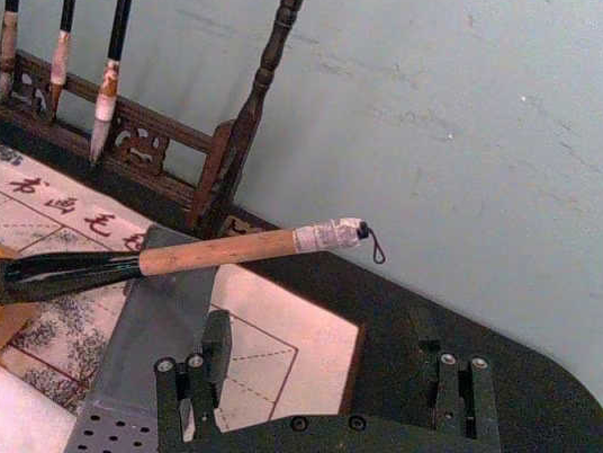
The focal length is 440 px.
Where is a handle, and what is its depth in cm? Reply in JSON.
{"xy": [335, 233], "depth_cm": 21.3}
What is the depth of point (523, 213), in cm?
39.0
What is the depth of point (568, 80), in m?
0.34
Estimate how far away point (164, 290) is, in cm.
23.8
